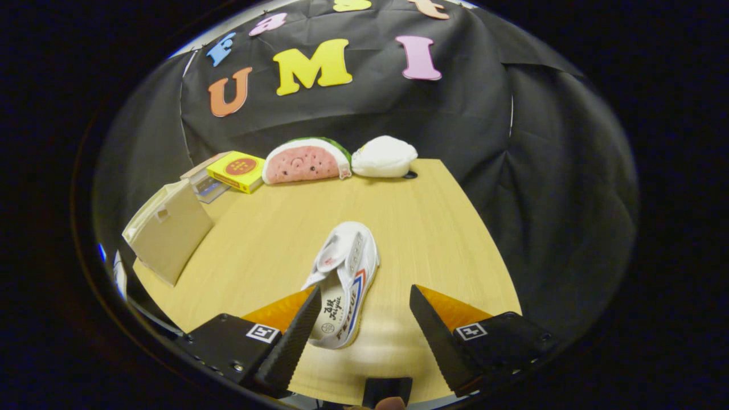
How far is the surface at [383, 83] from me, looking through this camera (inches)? 23.4 in.
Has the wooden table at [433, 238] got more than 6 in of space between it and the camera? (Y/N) Y.
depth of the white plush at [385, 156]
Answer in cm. 48.8 cm.
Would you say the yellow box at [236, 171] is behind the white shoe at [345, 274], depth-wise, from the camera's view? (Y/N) Y.
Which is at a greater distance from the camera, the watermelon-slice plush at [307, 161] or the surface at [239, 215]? The watermelon-slice plush at [307, 161].
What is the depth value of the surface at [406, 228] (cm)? 35.2 cm.
